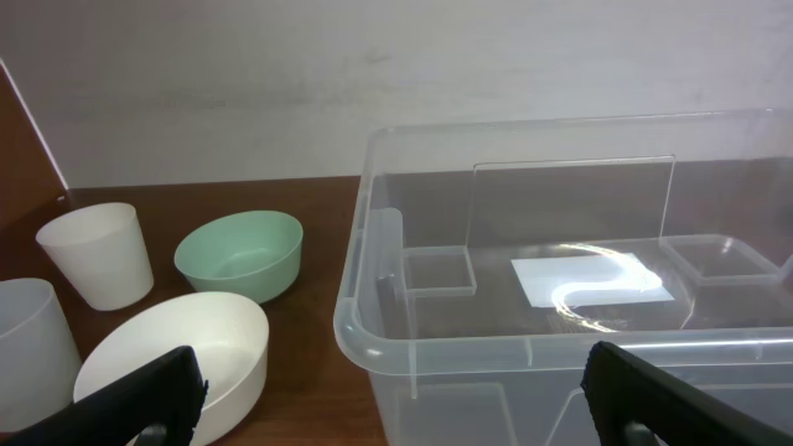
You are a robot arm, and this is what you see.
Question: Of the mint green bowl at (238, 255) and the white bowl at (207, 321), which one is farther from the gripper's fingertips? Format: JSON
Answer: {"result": "mint green bowl"}

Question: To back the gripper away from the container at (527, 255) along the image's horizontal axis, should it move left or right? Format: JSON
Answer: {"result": "left"}

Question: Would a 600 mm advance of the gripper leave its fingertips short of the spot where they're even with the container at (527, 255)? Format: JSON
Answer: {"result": false}

